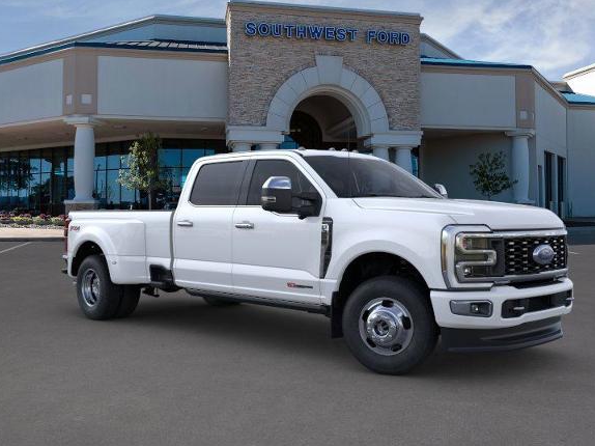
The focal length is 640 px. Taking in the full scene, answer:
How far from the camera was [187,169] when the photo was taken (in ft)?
117

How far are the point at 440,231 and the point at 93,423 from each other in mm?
3030

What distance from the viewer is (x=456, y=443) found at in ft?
13.1

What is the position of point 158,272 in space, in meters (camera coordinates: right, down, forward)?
(-1.70, 0.60, 7.83)

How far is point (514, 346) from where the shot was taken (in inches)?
211

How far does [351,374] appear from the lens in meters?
5.66

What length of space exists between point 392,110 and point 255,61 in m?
6.63

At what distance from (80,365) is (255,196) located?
2450 millimetres

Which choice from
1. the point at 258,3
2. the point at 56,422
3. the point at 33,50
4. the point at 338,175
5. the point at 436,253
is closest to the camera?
the point at 56,422

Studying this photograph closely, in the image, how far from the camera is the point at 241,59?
27848mm

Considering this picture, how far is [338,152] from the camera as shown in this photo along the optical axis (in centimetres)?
711

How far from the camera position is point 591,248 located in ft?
65.7

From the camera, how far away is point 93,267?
8.46 meters

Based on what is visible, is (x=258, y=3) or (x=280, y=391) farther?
(x=258, y=3)

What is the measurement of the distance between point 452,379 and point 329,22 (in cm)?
2516

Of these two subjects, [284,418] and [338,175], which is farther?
[338,175]

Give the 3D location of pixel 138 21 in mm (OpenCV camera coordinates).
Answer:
(-10060, -12753, 40305)

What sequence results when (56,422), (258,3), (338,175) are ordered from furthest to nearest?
(258,3) → (338,175) → (56,422)

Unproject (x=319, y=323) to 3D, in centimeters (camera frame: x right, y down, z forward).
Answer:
(29, 129, 823)

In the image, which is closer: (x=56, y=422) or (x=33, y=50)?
(x=56, y=422)

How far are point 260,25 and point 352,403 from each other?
82.2 ft

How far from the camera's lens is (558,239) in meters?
5.93

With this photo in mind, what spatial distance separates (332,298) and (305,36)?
23893 millimetres
